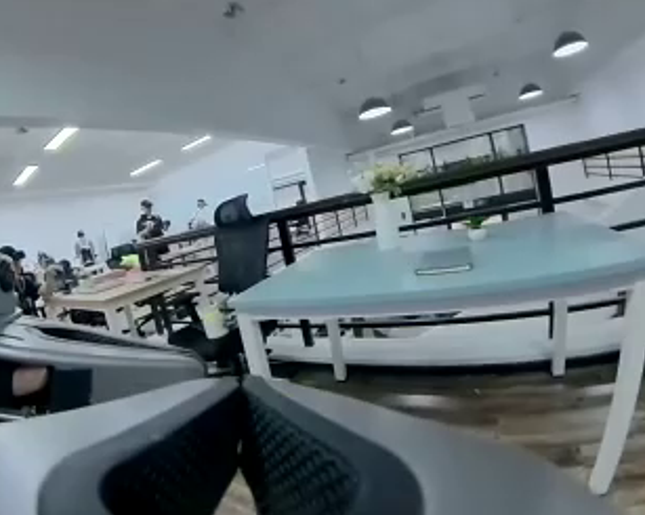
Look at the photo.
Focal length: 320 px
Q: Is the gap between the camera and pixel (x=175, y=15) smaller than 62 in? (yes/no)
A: no
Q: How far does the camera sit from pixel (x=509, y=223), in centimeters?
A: 130.9
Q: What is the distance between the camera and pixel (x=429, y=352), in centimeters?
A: 177.9
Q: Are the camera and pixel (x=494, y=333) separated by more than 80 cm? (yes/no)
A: yes
